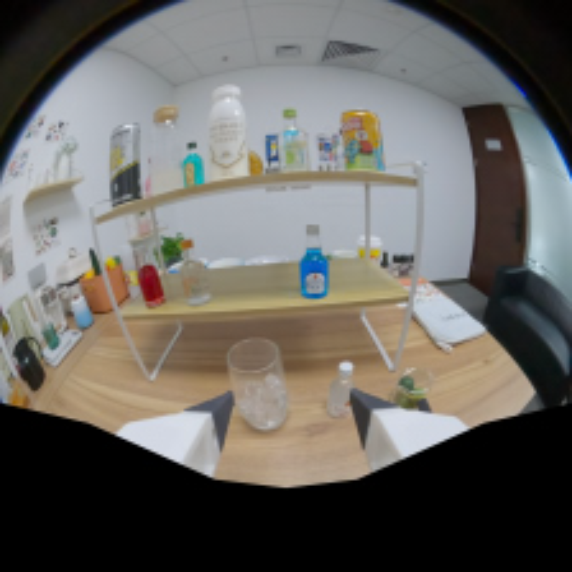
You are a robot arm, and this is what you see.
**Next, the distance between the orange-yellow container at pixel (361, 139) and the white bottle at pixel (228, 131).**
About 165 mm.

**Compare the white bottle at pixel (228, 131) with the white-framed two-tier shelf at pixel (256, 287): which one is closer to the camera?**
The white bottle.

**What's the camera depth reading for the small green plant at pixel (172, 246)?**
About 1381 mm.

